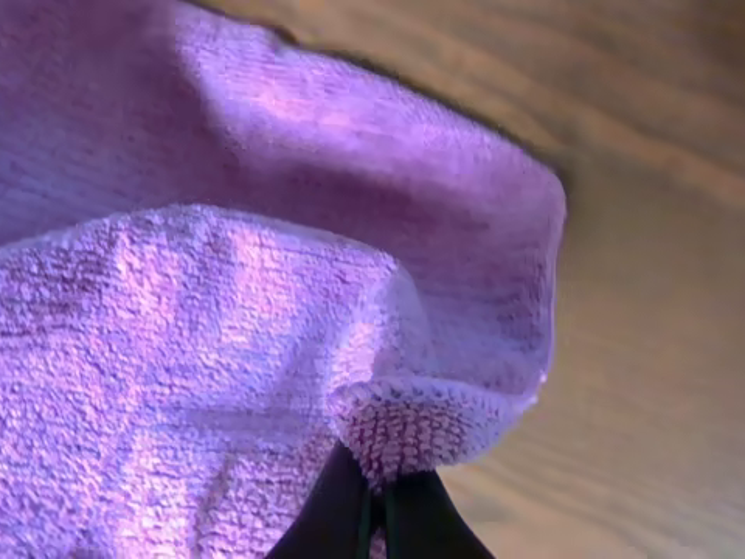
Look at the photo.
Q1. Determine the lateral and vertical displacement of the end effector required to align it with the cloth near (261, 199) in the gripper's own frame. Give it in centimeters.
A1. 5.4 cm left / 0.4 cm up

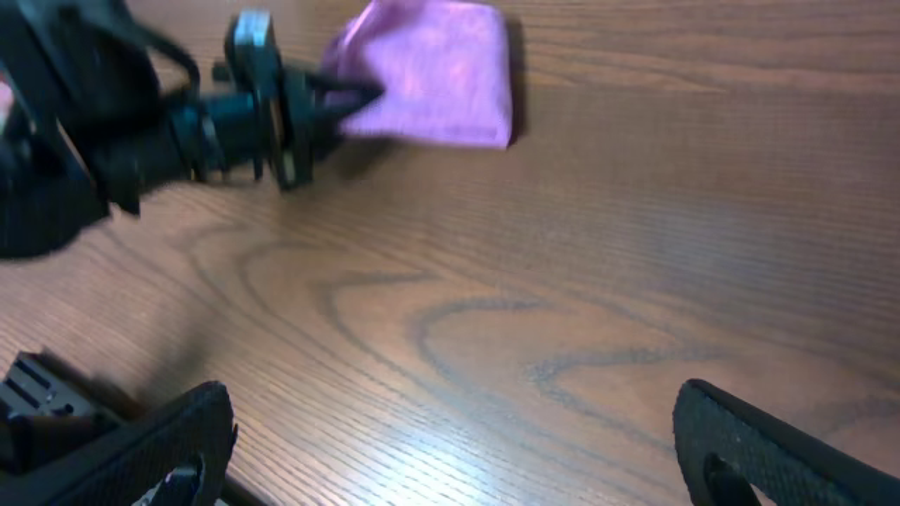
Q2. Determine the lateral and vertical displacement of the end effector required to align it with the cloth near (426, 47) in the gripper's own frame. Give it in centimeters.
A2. 1.9 cm left / 6.9 cm up

